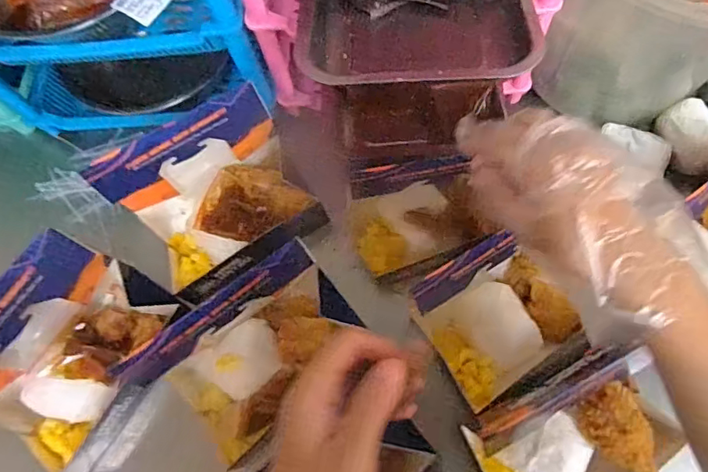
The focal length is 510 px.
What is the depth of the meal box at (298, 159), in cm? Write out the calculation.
Opposite edges: (131, 171), (312, 112)
Real size ≈ 19.2 cm
Apparent size = √((312 − 131)² + (171 − 112)²) = 190 px
Distance = focal length × real size ÷ apparent size = 510 × 19.2 ÷ 190 = 51.5 cm
